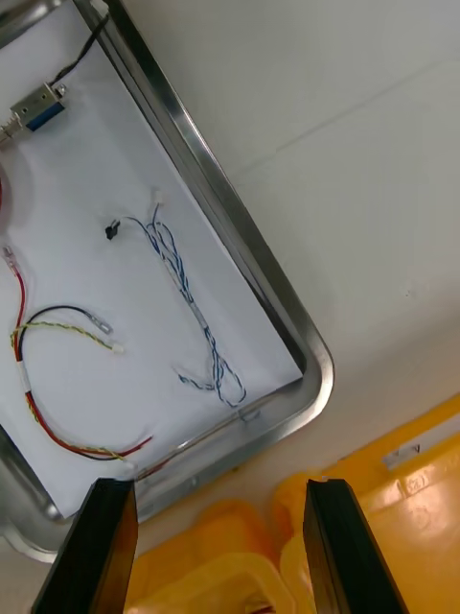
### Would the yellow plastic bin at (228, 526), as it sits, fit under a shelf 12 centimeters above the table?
Yes

